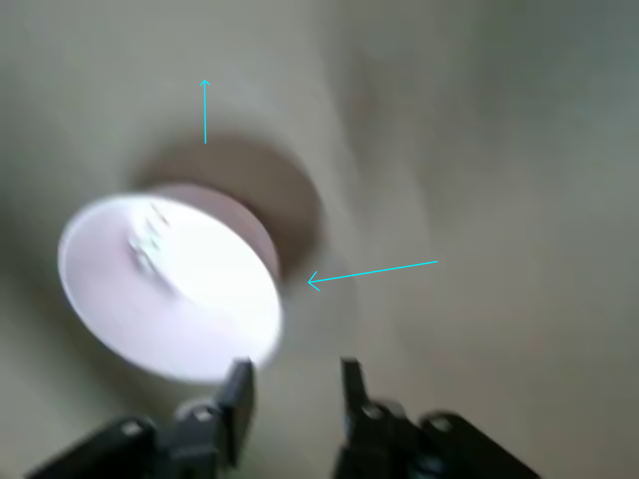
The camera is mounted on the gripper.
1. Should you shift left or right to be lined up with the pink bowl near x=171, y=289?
left
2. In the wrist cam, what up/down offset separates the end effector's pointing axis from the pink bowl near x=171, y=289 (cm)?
1.1 cm up
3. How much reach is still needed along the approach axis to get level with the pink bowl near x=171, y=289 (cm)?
9.8 cm
